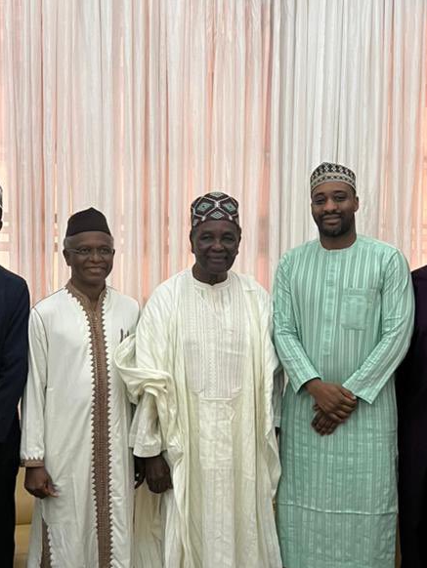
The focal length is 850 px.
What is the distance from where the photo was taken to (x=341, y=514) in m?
2.76

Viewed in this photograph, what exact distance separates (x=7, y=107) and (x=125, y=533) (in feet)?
6.76

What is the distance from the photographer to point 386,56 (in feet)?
13.9

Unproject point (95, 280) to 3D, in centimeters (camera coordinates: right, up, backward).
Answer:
(-38, 1, -275)

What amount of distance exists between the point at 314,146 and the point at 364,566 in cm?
213

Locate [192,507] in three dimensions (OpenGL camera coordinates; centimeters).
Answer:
(-7, -74, -275)

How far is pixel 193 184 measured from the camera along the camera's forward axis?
4.07m

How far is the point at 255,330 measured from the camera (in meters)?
2.85

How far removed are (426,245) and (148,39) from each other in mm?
1717

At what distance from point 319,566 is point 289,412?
52 centimetres

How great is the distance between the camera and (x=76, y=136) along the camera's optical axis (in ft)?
12.9

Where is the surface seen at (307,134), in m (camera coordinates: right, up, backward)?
(0.45, 0.72, -4.16)

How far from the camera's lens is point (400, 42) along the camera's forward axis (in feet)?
14.0

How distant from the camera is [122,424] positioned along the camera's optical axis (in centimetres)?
273

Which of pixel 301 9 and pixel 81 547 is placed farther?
pixel 301 9

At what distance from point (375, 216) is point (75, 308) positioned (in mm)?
1991

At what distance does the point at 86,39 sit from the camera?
3.92 m

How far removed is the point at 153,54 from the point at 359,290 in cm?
177

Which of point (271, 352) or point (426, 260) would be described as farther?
point (426, 260)

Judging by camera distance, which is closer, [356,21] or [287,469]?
[287,469]

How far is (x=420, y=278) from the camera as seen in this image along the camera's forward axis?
2.94 metres
